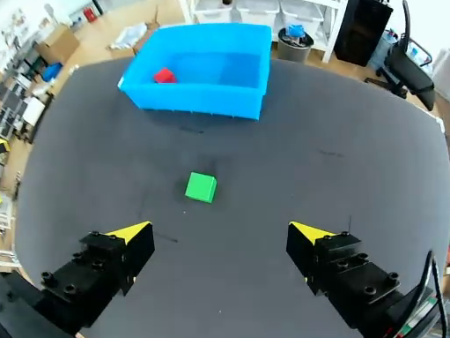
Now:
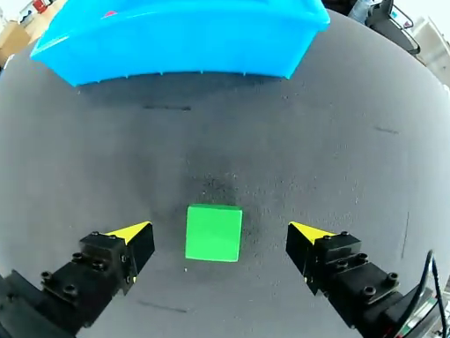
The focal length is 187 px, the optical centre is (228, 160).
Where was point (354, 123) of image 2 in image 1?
[298, 147]
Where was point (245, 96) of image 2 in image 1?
[232, 130]
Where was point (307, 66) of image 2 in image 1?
[273, 113]
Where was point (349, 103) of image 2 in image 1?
[297, 135]
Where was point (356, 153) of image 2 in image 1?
[294, 165]
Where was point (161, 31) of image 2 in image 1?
[193, 95]
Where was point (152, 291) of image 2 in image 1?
[165, 222]
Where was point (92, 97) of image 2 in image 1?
[154, 118]
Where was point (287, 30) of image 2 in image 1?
[248, 98]
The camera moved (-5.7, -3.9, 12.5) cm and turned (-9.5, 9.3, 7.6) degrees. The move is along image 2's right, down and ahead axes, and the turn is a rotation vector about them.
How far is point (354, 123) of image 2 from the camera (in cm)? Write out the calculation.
Same point in image 1: (298, 147)
Lens distortion: too large to triangulate
Depth by eye ≈ 13.2 cm
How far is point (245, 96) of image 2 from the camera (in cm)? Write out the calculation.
Same point in image 1: (232, 130)
Lens distortion: small
With the camera's turn undone = (232, 130) rotated by (9.5, -9.3, -7.6) degrees = (195, 98)
Disparity in x = 195 - 245 = -50 px
Pixels from centre = 195 - 228 = -33 px
Depth = (focal length · move right - pixels from centre · move ahead) / disparity = (187 · (-5.7) - (-33) · 12.5) / (-50) = (-1065.9 - (-412.5)) / (-50) = -653.4 / (-50) = 13.1 cm
